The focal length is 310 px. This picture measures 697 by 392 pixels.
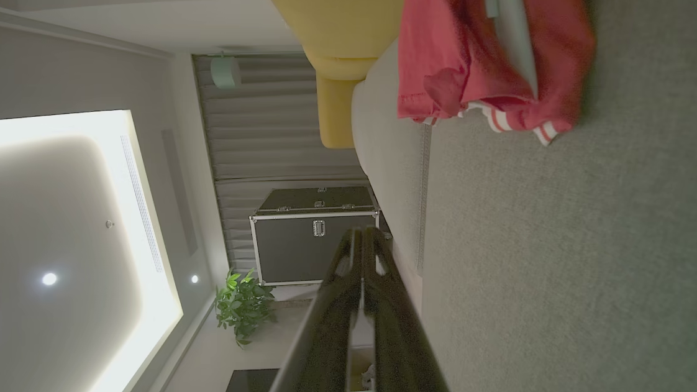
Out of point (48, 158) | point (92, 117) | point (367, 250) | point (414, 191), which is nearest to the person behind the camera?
point (367, 250)

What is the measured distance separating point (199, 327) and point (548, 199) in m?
4.121

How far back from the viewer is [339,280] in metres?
0.079

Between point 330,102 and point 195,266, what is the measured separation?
2632 millimetres

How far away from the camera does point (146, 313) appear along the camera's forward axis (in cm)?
271.7

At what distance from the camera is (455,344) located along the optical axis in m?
0.275

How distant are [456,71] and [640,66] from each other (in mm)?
73

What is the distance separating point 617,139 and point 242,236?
4.212m

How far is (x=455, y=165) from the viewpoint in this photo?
0.927 ft

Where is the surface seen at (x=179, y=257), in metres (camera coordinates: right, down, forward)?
(-1.886, 0.688, 3.432)

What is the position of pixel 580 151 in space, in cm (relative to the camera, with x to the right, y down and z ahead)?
(10.6, -2.0, 13.5)

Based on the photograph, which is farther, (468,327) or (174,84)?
(174,84)

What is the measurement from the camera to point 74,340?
192.5 centimetres

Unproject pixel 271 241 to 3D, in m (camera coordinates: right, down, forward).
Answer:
(-0.707, 0.423, 2.816)

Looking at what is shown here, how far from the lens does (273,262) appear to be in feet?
9.436

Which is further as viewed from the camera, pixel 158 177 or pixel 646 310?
pixel 158 177

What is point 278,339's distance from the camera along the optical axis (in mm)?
3295

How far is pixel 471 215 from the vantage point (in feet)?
0.797

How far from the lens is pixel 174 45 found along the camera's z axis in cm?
284.8

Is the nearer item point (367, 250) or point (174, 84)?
point (367, 250)

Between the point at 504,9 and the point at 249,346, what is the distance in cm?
368.0

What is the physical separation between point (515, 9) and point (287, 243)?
280.5cm

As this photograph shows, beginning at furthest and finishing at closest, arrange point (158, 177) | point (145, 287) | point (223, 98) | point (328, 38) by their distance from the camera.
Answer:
point (223, 98), point (158, 177), point (145, 287), point (328, 38)
